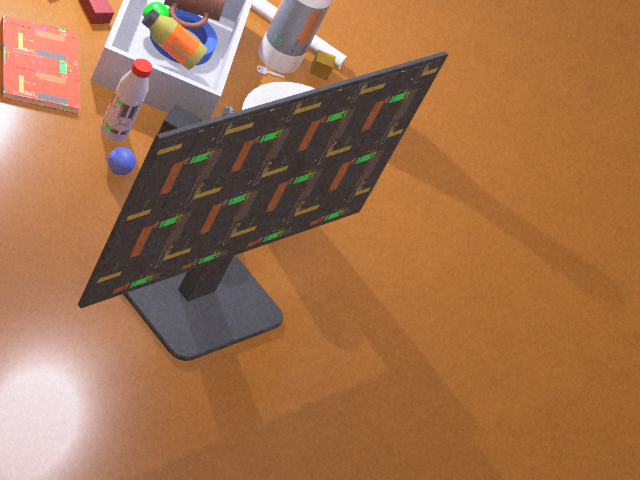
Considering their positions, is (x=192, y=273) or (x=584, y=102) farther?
(x=584, y=102)

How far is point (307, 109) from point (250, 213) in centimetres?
21.1

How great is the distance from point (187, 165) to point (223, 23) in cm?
88.7

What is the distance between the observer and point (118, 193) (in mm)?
3521

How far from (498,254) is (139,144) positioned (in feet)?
2.039

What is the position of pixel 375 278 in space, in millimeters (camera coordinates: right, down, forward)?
(87, 61, 3610)

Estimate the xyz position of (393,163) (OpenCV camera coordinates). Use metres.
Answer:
(0.123, -0.128, 3.820)

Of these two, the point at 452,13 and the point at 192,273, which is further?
the point at 452,13

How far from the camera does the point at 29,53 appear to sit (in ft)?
11.960

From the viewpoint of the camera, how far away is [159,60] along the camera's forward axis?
3769mm

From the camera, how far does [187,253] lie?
325.6cm

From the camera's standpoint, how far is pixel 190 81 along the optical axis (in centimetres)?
364.7

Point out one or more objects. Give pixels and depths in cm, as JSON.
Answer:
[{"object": "ball", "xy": [121, 161], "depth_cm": 351.9}, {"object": "bottle", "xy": [127, 101], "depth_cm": 354.1}]

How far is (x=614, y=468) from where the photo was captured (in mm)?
3520

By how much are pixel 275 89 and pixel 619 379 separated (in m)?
0.741

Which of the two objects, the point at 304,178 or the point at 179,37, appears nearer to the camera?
the point at 304,178

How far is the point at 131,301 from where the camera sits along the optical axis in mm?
3364

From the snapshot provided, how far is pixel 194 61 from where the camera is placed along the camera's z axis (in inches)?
146.72
